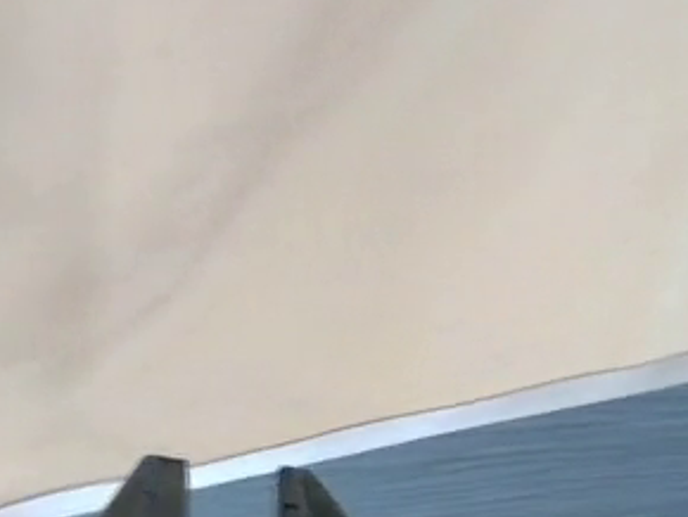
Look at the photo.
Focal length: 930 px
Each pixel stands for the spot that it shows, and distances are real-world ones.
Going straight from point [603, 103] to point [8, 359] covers 188 millimeters.
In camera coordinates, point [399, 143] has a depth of 262 millimeters.
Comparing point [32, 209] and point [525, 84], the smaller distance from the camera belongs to point [32, 209].
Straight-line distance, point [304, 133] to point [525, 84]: 70 millimeters.
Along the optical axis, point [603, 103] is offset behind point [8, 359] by 67 millimeters.
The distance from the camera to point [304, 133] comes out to 247 millimeters.
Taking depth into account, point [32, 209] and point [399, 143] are 101 millimeters apart.
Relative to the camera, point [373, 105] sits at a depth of 255 millimeters.
